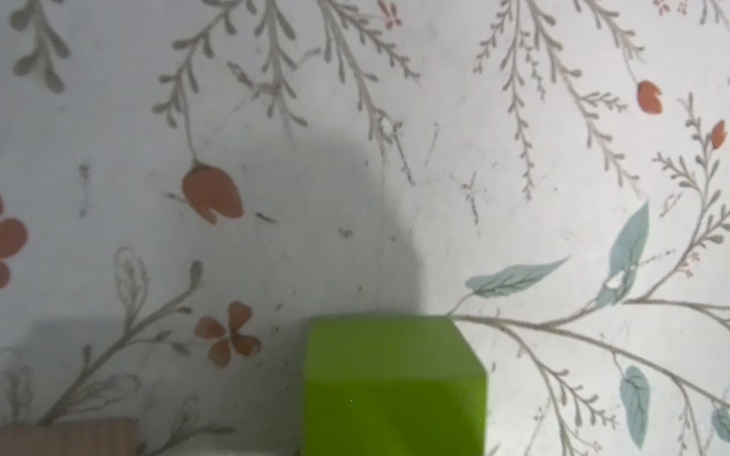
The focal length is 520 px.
**Depth reading at the surface at (180,301) (millimetres)? Reply in plain English.**
97 mm from the camera.

**Estimate how far from the lens the surface at (328,78) is. In millimetres, please. Reply in plain English.**
Maybe 101 mm.

**Distance of the surface at (519,318) from the lens (millimetres)? Reply in plain English.**
Somewhere near 123 mm.

**I'd like the distance from the camera to the surface at (1,37). In millimetres, please. Reply in plain English.**
Around 83 mm.

**distance from the surface at (328,78) to the surface at (273,199) (millimetres)? Reply in plain English.**
Somewhere around 25 mm.

**Depth estimate for the surface at (273,199), please. In millimetres, please. Reply in plain English.**
100 mm or so.

